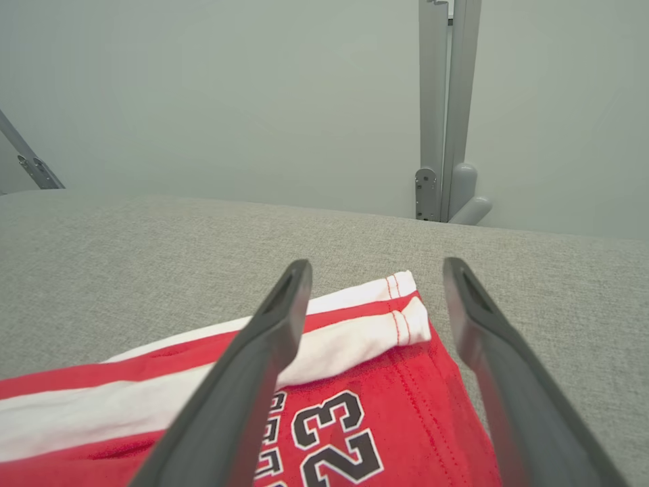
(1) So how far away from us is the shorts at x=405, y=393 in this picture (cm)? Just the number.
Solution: 15
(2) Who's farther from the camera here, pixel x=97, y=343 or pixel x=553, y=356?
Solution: pixel x=97, y=343
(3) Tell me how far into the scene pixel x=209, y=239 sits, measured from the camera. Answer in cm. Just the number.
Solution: 27
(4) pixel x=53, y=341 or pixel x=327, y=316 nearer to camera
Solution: pixel x=327, y=316
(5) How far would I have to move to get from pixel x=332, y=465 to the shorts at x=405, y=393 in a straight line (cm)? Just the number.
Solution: 4
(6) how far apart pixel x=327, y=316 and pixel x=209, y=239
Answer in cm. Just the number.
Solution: 13
